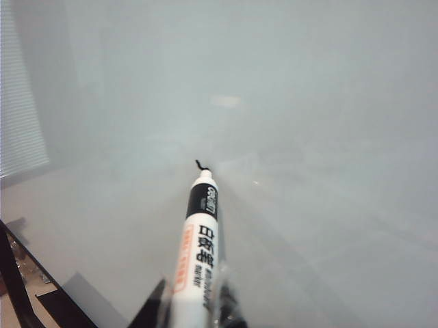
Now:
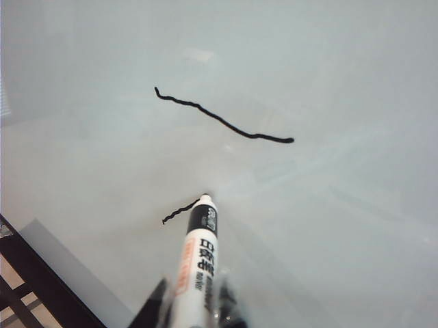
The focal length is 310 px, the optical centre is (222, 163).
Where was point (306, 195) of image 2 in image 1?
[365, 270]
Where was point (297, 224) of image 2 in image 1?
[357, 300]
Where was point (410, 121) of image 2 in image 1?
out of view
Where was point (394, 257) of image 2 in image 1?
out of view
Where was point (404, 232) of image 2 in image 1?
out of view
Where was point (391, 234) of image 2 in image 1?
out of view
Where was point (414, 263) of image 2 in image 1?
out of view
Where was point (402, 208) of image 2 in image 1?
out of view
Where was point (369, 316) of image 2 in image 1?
out of view
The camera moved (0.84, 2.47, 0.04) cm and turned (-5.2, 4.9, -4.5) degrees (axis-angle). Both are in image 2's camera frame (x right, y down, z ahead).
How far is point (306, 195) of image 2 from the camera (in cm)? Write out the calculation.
Same point in image 1: (365, 270)
Lens distortion: small
With the camera's turn undone = (365, 270) rotated by (5.2, -4.9, 4.5) degrees = (324, 246)
Shift in y = 246 - 195 = 51 px
Pixels from centre = 246 - 163 = 83 px
Depth = (focal length * move down - pixels from centre * move ahead) / shift = (310 * 2.47 - 83 * 0.04) / 51 = (765.7 - 3.32) / 51 = 762.38 / 51 = 14.9 cm
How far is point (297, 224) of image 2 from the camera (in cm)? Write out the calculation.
Same point in image 1: (357, 300)
Lens distortion: small
With the camera's turn undone = (357, 300) rotated by (5.2, -4.9, 4.5) degrees = (313, 272)
Shift in y = 272 - 224 = 48 px
Pixels from centre = 272 - 163 = 109 px
Depth = (focal length * move down - pixels from centre * move ahead) / shift = (310 * 2.47 - 109 * 0.04) / 48 = (765.7 - 4.36) / 48 = 761.34 / 48 = 15.9 cm
